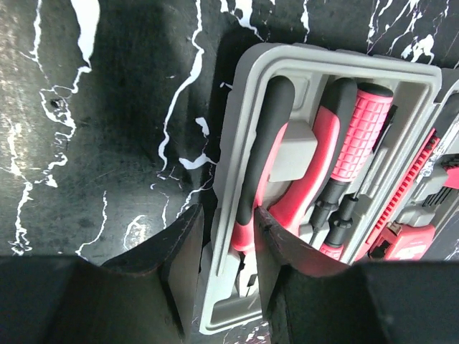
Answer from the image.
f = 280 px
Suppose a hand presses on the camera-view right side of the tool kit and shoves it sideways; will the tool kit go toward the gripper or away from the gripper?
toward the gripper
I want a half-size crop that includes the tool kit. Which half do I discard, left or right?
left
